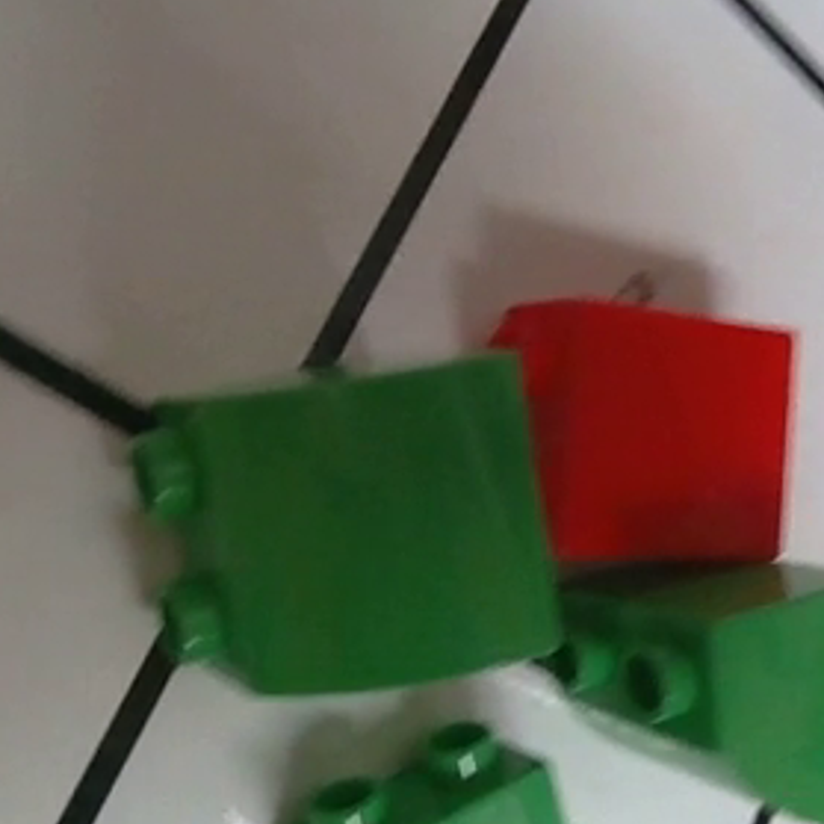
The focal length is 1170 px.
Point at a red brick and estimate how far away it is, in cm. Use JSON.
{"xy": [657, 429], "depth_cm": 14.8}
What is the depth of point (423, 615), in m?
0.117
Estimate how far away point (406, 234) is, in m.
0.146
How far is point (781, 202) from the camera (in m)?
0.180
